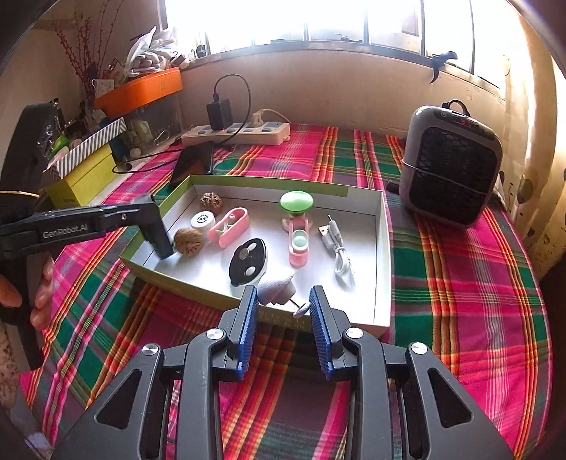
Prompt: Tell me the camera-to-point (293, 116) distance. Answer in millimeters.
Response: About 493 millimeters

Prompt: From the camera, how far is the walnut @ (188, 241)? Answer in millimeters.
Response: About 199 millimeters

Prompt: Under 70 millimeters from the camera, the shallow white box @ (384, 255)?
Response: No

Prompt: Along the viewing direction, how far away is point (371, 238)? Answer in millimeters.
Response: About 210 millimeters

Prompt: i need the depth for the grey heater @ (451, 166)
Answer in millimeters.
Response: About 165 millimeters

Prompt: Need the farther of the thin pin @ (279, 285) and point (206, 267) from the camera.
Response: Point (206, 267)

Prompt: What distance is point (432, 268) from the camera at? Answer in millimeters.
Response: About 179 millimeters

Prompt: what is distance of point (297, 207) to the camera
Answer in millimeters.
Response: About 206 millimeters

